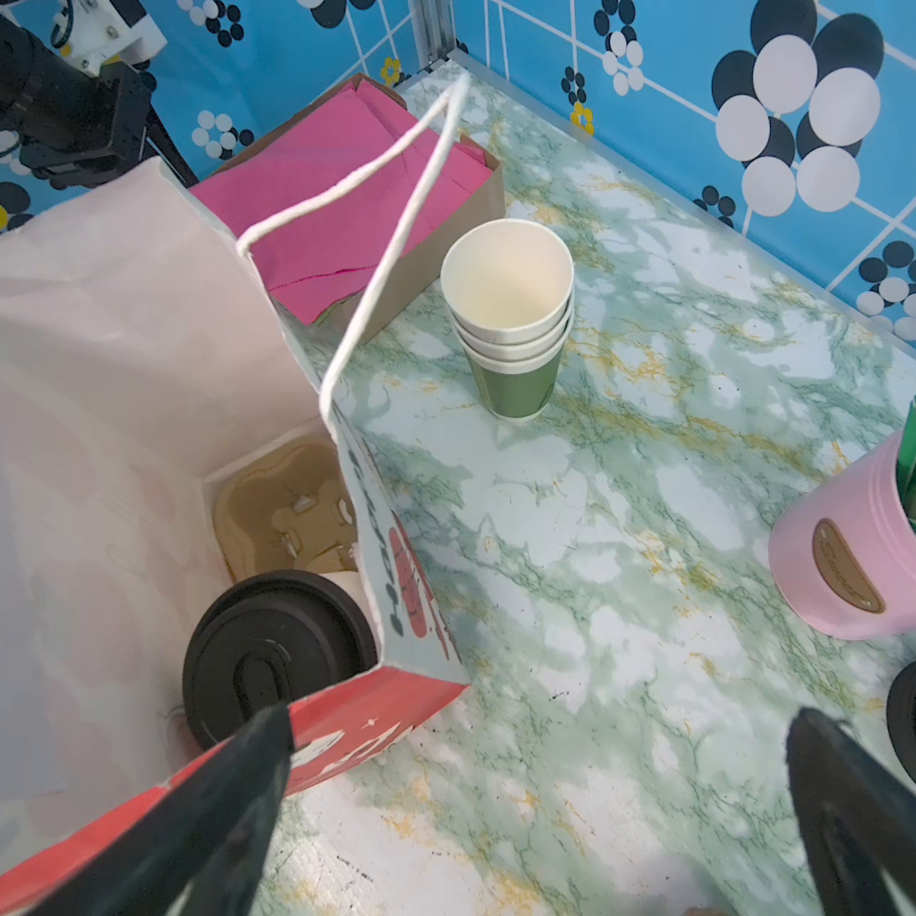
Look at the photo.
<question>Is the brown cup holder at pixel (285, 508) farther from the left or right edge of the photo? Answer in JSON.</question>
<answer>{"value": "right"}</answer>
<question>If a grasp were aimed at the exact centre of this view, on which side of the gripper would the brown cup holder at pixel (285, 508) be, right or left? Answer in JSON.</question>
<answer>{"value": "left"}</answer>
